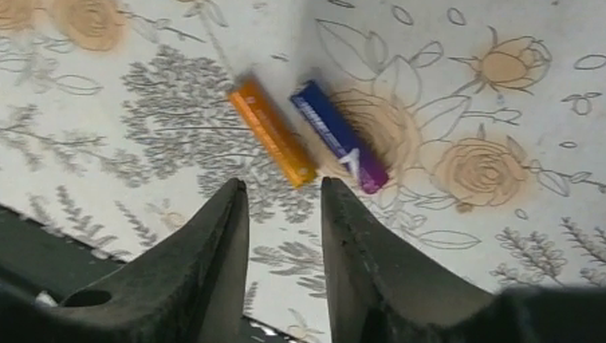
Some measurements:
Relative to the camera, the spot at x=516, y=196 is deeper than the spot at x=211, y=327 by 10.3 cm.
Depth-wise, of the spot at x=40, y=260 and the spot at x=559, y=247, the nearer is the spot at x=559, y=247.
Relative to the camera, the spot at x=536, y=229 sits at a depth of 19.9 cm.
